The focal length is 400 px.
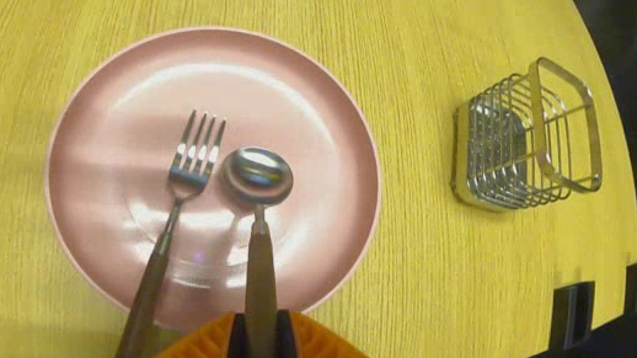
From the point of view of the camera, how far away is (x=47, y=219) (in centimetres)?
19.5

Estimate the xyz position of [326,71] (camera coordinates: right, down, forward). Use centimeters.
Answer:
(0.6, -8.0, 25.3)

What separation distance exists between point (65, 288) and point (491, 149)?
31.3 cm

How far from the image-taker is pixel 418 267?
11.11 inches

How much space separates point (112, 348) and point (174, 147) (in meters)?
0.149

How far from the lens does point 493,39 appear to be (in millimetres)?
393

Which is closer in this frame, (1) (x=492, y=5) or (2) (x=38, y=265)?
(2) (x=38, y=265)

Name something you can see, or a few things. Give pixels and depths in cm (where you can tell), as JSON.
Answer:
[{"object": "spoon", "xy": [257, 242]}, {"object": "wire cutlery holder", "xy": [526, 137]}, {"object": "fork", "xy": [172, 230], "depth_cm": 21.7}, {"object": "pink plate", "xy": [111, 131], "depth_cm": 21.5}]

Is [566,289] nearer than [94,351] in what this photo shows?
No

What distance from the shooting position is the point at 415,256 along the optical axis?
0.283 meters

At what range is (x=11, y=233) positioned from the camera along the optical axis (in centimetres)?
18.4

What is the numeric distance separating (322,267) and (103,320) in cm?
13.9

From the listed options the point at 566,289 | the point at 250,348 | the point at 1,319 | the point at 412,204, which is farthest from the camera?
the point at 566,289

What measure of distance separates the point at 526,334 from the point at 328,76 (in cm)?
32.0

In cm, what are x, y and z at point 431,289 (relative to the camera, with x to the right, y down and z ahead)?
(8.6, 9.6, 28.2)

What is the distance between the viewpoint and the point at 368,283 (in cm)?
26.4

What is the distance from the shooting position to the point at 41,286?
0.184 meters

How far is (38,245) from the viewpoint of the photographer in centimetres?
19.0
